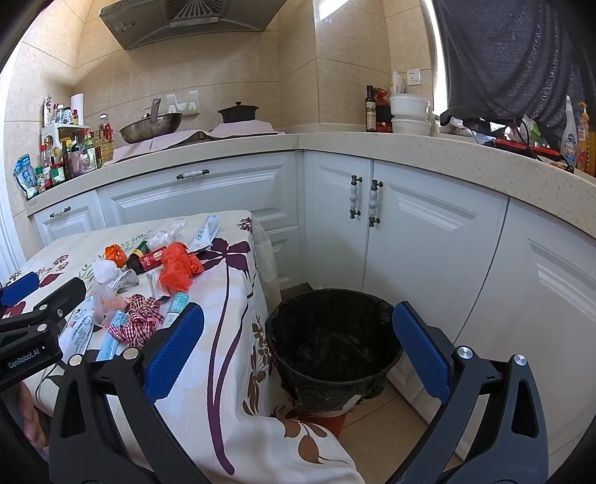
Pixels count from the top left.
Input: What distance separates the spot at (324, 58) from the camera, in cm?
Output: Estimated at 76.2 cm.
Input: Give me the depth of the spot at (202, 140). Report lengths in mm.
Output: Close to 728 mm.
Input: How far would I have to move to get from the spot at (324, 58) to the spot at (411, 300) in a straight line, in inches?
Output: About 38.8 in, straight-line.
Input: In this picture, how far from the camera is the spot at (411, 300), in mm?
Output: The spot at (411, 300) sits about 482 mm away.
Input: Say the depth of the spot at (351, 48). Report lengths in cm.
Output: Around 77.6 cm.
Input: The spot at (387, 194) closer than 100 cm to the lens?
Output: yep
